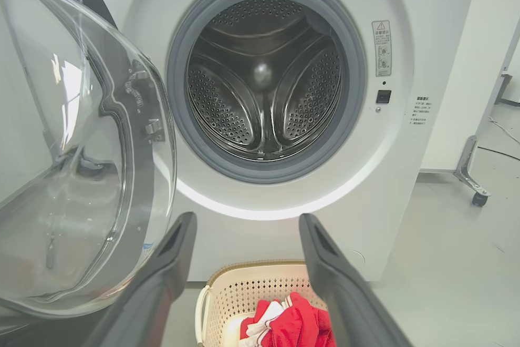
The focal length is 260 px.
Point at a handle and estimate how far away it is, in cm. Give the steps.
Location: (200, 320)
Edges: (198, 343), (203, 287)
Apparent size = sqrt((203 - 198)^2 + (343 - 287)^2) = 56 px
Real size ≈ 8.5 cm
Depth = focal length * real size / apparent size = 260 * 8.5 / 56 = 39.5 cm
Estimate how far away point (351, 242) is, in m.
0.538
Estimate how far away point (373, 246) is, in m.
0.544
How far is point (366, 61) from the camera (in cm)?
38.7
